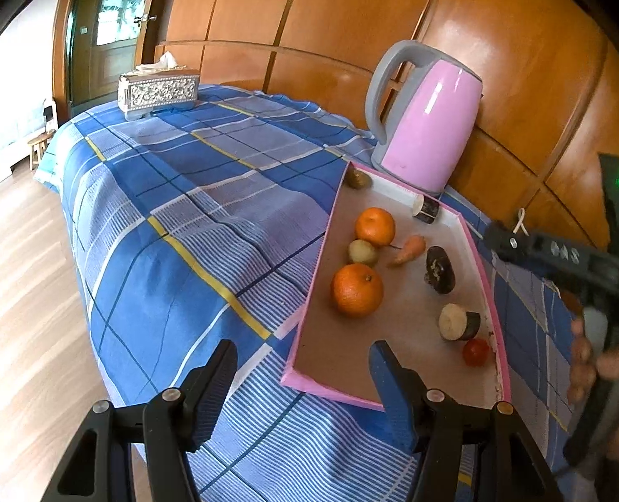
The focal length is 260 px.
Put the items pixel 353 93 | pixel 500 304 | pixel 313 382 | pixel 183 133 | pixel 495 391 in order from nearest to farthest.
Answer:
pixel 313 382 → pixel 495 391 → pixel 500 304 → pixel 183 133 → pixel 353 93

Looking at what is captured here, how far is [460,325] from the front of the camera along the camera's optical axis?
7.18 inches

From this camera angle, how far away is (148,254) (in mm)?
184

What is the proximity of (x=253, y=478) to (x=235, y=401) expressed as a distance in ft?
0.201

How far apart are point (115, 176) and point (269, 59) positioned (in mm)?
629

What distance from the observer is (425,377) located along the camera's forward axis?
167 millimetres

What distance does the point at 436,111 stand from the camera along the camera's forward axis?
30.7 centimetres

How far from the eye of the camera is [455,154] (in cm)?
35.3

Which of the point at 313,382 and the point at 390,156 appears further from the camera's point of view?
the point at 390,156

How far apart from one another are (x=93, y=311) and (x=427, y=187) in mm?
487

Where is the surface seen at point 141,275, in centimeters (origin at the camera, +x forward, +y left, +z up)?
(17.7, 13.8, -1.7)

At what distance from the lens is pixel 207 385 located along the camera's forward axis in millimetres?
74

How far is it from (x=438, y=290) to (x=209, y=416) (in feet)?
0.746

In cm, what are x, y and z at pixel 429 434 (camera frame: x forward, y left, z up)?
(5.4, -3.6, -5.2)

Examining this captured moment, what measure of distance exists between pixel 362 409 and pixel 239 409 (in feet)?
0.263

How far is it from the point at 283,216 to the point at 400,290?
0.432ft

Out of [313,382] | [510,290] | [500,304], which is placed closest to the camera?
[313,382]

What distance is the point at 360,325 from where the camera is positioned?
186 mm

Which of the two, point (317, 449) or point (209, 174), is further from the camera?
point (209, 174)

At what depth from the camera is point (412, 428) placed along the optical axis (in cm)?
5.9

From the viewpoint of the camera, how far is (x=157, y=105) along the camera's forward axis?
39.7 centimetres

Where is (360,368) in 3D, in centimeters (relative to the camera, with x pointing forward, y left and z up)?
(16.1, -3.6, -8.0)

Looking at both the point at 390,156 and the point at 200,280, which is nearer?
the point at 200,280
